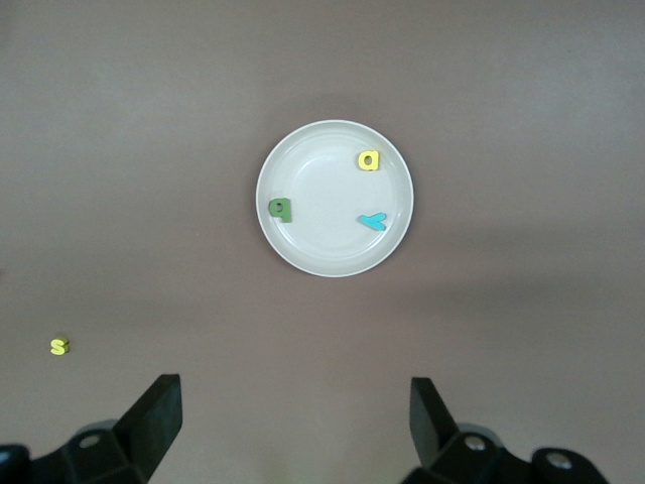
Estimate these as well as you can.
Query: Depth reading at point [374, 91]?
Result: Approx. 0.483 meters
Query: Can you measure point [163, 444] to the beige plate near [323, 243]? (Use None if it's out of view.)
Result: Approx. 0.399 meters
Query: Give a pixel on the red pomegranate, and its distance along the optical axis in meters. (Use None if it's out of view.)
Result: None
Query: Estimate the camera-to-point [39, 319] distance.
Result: Approx. 0.563 meters
